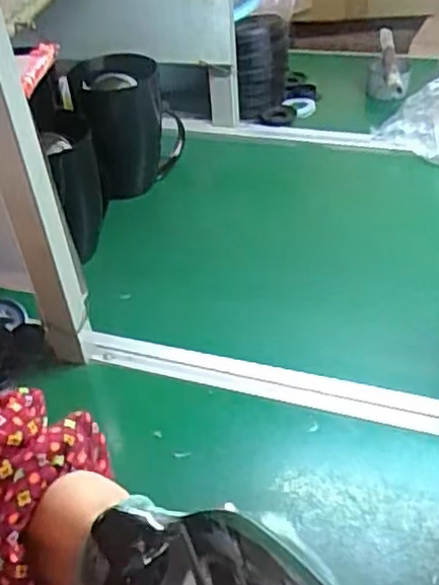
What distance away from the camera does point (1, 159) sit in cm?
61.7

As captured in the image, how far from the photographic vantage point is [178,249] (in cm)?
96.0

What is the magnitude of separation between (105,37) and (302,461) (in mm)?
791

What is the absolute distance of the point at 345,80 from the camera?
1.235 meters

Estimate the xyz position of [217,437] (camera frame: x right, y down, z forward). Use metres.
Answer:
(-0.002, 0.151, 0.684)

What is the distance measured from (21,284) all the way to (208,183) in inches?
15.91

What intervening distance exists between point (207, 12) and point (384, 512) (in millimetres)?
801

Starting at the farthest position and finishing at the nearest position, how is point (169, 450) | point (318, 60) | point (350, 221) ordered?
point (318, 60) → point (350, 221) → point (169, 450)

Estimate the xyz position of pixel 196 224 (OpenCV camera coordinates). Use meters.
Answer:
(-0.036, -0.102, 1.006)

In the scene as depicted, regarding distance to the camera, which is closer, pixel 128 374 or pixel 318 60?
pixel 128 374

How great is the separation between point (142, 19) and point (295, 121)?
1.003ft

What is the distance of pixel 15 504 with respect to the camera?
341 millimetres

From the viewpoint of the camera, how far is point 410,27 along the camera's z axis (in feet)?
5.901

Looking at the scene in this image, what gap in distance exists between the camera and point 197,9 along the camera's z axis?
104.5 centimetres

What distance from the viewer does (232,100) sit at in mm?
1164

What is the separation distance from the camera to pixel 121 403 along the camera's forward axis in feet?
2.375

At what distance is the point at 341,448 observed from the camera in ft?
2.187

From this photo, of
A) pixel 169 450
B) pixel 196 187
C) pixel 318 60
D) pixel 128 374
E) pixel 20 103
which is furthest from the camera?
pixel 318 60

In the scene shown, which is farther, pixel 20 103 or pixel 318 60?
pixel 318 60

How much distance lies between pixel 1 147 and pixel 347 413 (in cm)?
43.8

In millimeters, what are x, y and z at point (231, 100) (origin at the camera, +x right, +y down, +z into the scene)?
(20, -332, 1169)

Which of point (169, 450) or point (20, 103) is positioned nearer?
point (20, 103)

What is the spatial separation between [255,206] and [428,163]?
27.8 cm
